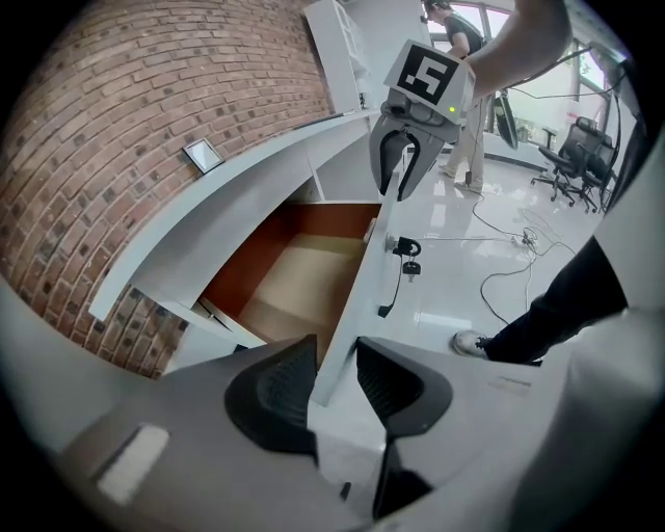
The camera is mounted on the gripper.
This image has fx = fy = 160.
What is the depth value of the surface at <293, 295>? About 30.7 centimetres.
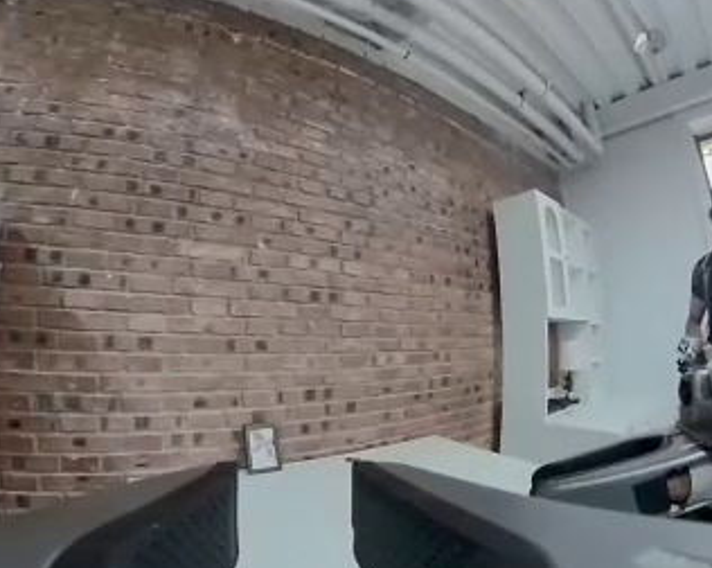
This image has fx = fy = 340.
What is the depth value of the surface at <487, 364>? About 177.9 centimetres.
